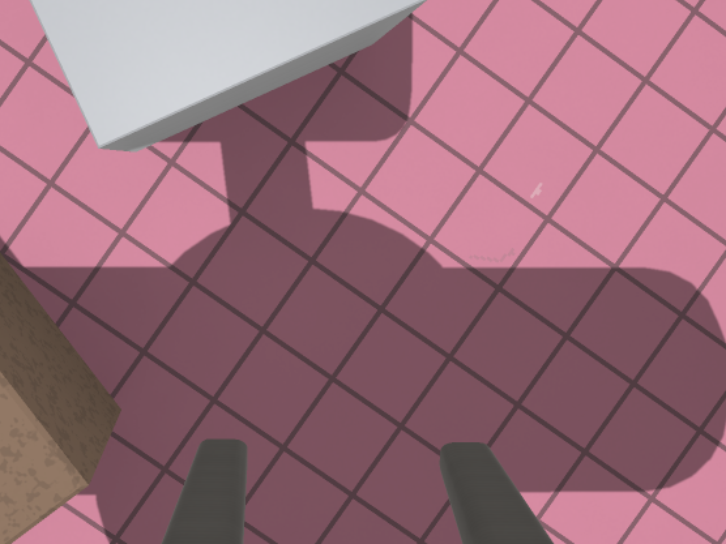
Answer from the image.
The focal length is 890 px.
What's the straight-line gap from fingertip to the spot at x=52, y=412? Measure in centimetres. Roughly is fine. 5cm.
Report the horizontal and vertical correction that brings the gripper in line with the spot at x=545, y=252. Measure in centimetres. Roughly is fine. Right 5cm, up 0cm.
How far must the arm move sideways so the gripper is aligned with the spot at x=31, y=348? Measure in centimetres. Roughly is fine. Left 5cm.
How far forward of the tool tip is the spot at x=545, y=252, along the tool axis? Measure in centimetres. Roughly is fine. 7cm.
How far ahead of your fingertips is the spot at x=31, y=348, counting only the way the gripper faces? Measure in centimetres. Roughly is fine. 4cm.
